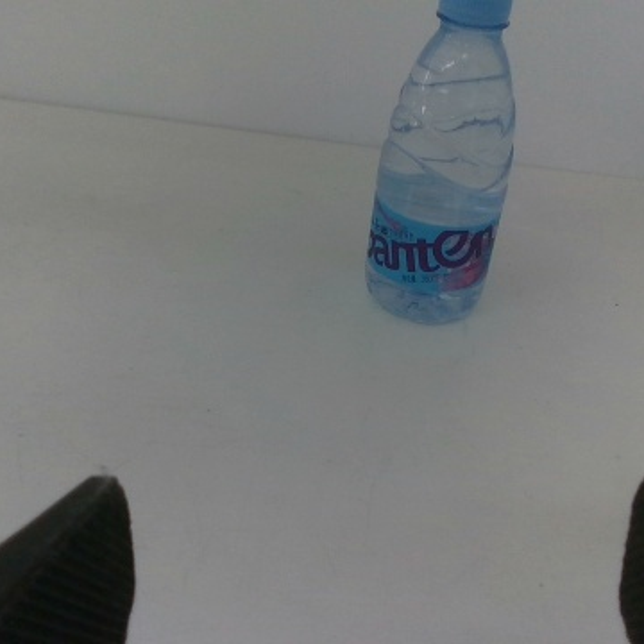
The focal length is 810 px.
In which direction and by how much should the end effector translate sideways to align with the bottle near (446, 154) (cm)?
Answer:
Roughly 4.6 cm right.
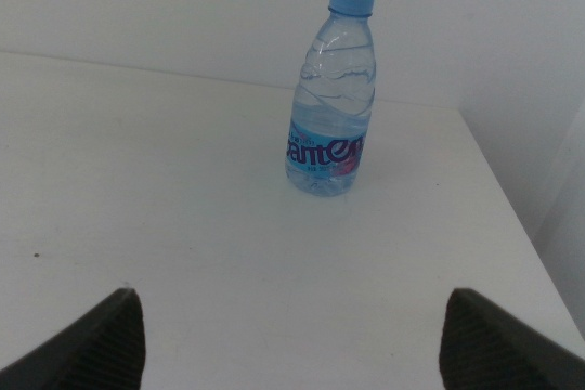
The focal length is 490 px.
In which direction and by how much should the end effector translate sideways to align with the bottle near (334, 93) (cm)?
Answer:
Roughly 4.6 cm right.
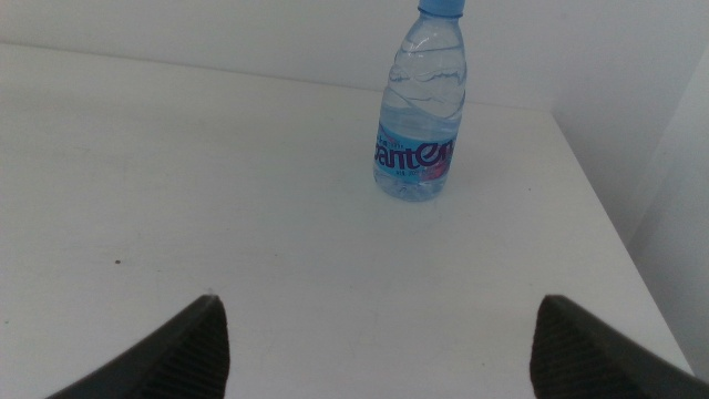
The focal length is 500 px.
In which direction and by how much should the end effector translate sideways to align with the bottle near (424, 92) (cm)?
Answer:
Roughly 4.7 cm right.
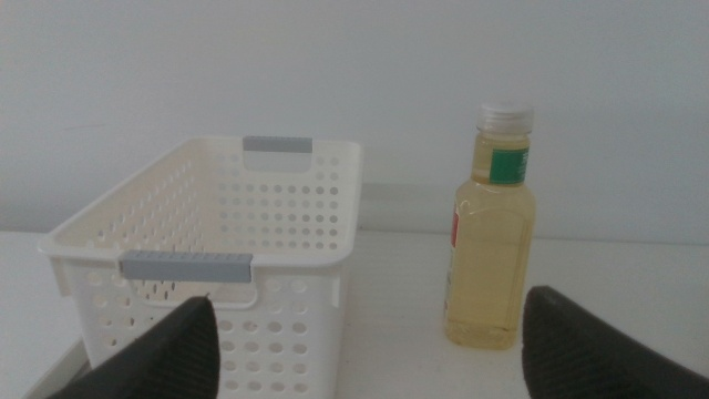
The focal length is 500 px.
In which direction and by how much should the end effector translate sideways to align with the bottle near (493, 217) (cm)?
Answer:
Roughly 10.1 cm right.
